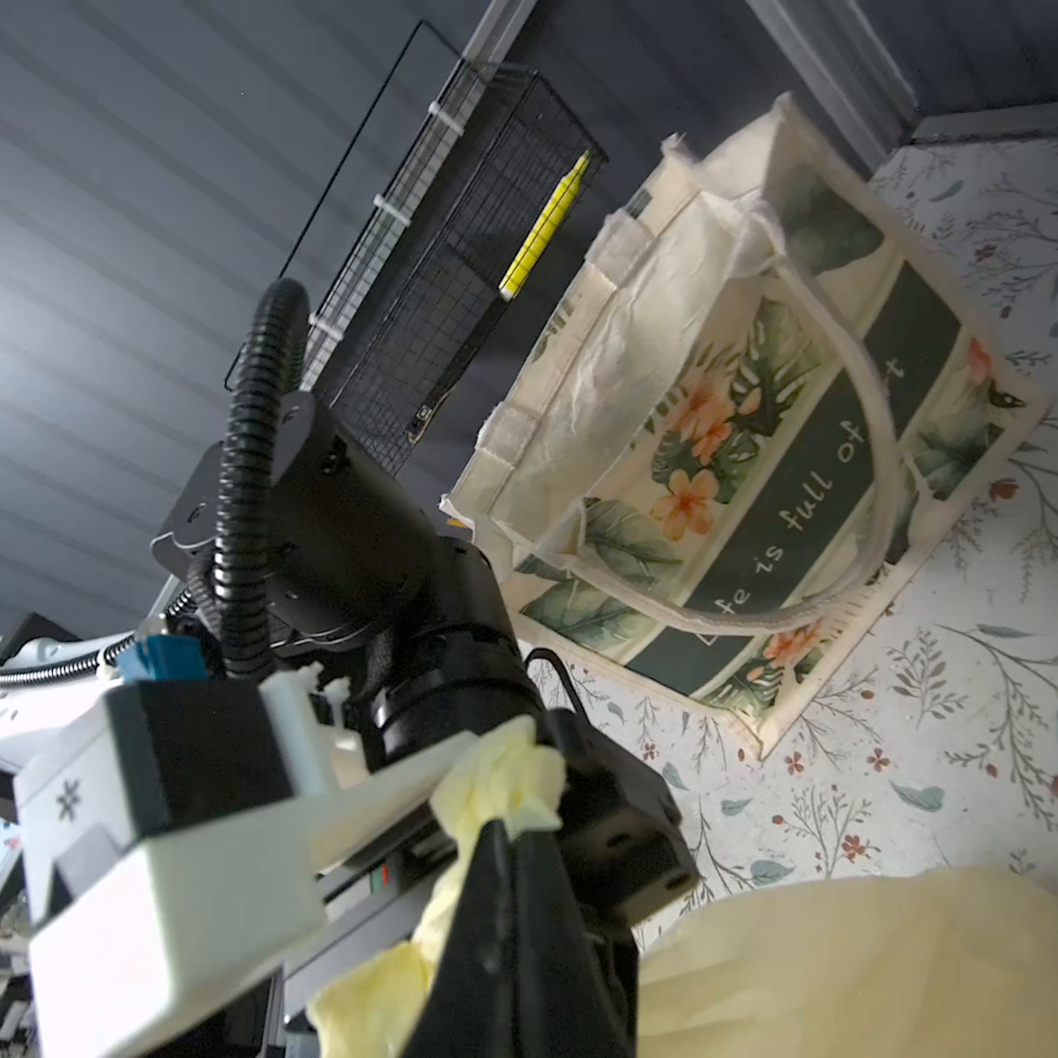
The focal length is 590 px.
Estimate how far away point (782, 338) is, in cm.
31.1
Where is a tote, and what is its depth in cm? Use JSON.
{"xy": [763, 413], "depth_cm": 33.5}
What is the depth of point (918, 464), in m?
0.358
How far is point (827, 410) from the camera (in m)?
0.331
